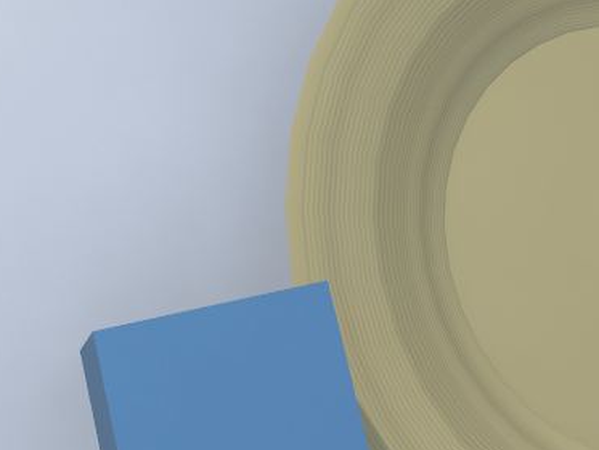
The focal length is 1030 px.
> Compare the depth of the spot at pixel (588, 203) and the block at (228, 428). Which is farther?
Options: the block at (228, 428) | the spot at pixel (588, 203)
the spot at pixel (588, 203)
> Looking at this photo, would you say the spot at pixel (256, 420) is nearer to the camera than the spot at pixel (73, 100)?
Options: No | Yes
Yes
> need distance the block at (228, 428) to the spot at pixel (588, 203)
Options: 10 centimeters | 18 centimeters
10 centimeters
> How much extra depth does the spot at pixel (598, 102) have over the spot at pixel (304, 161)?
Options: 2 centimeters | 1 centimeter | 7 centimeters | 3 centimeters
3 centimeters
